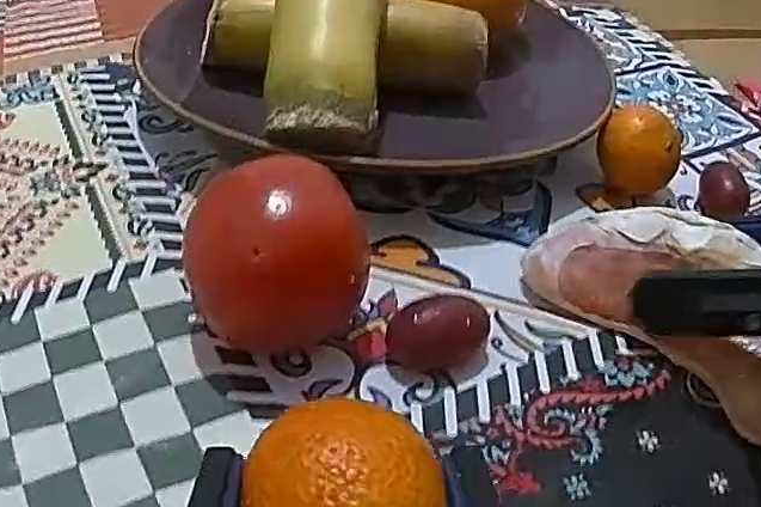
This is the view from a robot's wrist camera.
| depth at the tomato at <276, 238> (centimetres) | 17 |
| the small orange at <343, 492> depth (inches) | 4 |
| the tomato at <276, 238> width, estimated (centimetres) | 4 |
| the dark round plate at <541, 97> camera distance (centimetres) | 29 |
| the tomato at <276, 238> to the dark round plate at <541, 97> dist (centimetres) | 17 |
